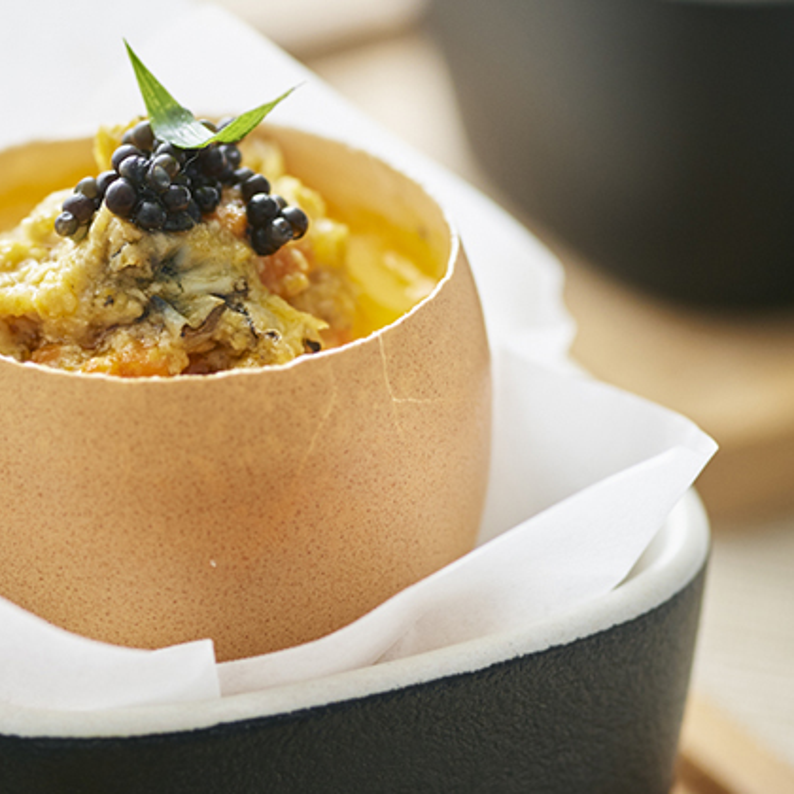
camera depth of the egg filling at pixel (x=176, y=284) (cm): 17
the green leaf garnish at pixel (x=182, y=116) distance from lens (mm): 166
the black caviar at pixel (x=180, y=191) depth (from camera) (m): 0.16
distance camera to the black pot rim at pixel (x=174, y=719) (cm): 16
